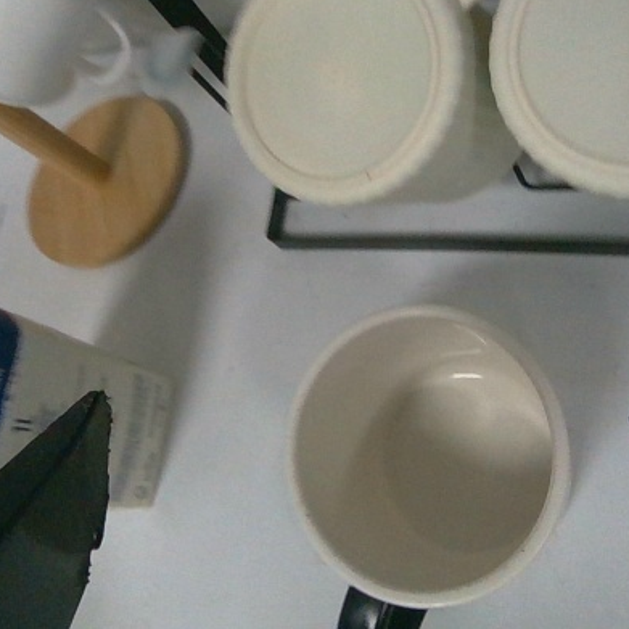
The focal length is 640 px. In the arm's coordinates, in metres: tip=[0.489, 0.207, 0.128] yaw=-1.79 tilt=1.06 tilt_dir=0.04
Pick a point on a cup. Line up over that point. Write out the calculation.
Cup: pixel (430, 454)
Where the gripper would land: (511, 510)
Gap right in the image ≈ -0.031 m
Gap up in the image ≈ 0.024 m
Image right, in the arm's axes = (cos(yaw), sin(yaw)) = (cos(-1.79), sin(-1.79)) = (-0.217, -0.976)
Image up, in the arm's axes = (-sin(yaw), cos(yaw)) = (0.976, -0.217)
Move = gap right × image right + gap up × image up = -0.031 × (-0.217, -0.976) + 0.024 × (0.976, -0.217) = (0.030, 0.025) m
New position = tip + move = (0.489, 0.207) + (0.030, 0.025) = (0.519, 0.232) m
Distance to move = √(0.030² + 0.025²) = 0.039 m
Lined up before moving (within 0.02 m)? 0.039 ≥ 0.02, so no
